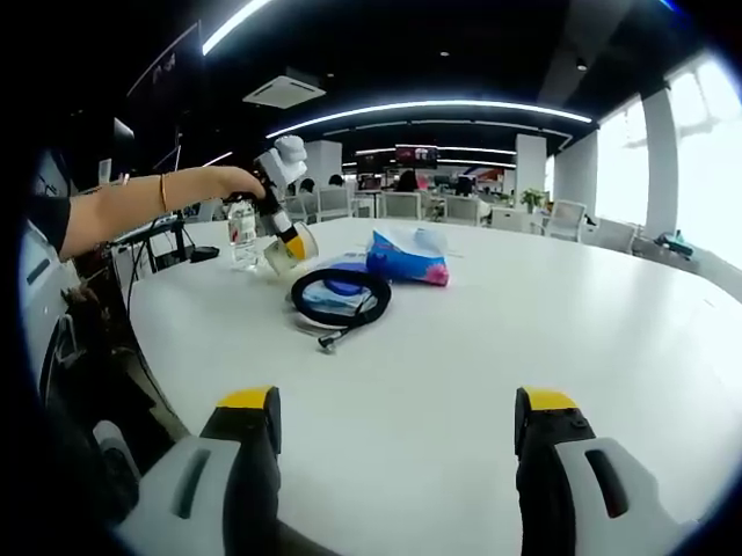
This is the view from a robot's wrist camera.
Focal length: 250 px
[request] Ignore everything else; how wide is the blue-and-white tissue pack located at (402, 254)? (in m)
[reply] 0.084 m.
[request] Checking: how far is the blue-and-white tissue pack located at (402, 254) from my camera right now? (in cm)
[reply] 39.3 cm.
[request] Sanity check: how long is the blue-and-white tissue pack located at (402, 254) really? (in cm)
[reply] 12.4 cm.
